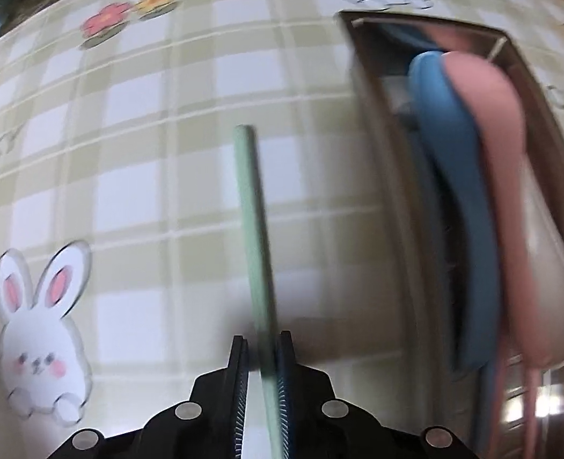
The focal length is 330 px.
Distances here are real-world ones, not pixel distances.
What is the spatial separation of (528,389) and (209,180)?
0.591ft

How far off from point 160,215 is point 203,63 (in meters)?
0.092

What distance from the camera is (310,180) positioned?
143mm

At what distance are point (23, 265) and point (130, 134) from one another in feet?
0.303

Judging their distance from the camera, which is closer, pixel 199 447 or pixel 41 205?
pixel 199 447

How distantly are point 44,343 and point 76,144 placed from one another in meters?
0.109

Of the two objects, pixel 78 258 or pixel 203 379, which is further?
pixel 78 258

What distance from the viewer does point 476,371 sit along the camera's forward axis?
117mm

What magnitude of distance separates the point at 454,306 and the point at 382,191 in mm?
58

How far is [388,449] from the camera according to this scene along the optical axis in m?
0.060

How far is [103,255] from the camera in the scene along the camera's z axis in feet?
0.453

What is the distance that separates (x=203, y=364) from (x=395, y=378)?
79 millimetres

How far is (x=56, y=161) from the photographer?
0.155 m

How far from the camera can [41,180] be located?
152 mm

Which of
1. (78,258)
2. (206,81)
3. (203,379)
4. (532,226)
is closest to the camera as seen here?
(203,379)

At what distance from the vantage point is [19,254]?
14.1cm

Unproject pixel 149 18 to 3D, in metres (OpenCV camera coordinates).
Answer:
(-0.088, -0.151, 0.185)

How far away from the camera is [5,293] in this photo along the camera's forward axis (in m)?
0.135

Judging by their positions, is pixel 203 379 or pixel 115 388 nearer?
pixel 203 379

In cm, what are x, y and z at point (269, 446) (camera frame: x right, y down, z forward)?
(-0.4, 8.7, 11.3)

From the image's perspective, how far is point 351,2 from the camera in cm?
18.0

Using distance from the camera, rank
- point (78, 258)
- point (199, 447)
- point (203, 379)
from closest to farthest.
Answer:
point (199, 447), point (203, 379), point (78, 258)

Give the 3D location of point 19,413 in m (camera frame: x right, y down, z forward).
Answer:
(-0.142, 0.095, 0.116)
